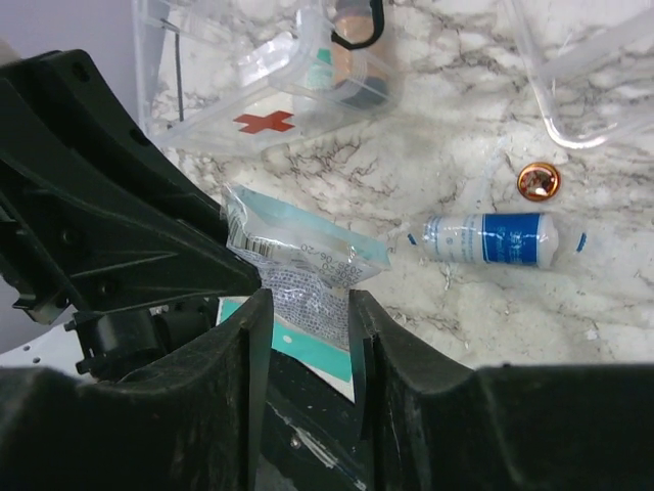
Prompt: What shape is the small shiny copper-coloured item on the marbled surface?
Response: Round, like a disc

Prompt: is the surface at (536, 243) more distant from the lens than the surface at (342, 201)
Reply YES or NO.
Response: NO.

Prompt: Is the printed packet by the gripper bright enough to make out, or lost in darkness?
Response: Bright enough to make out

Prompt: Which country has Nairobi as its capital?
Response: Kenya

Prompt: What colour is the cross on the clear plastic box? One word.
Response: Red

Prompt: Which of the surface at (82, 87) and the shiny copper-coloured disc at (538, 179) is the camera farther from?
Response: The shiny copper-coloured disc at (538, 179).

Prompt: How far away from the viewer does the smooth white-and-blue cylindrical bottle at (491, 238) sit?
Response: 26.0 centimeters.

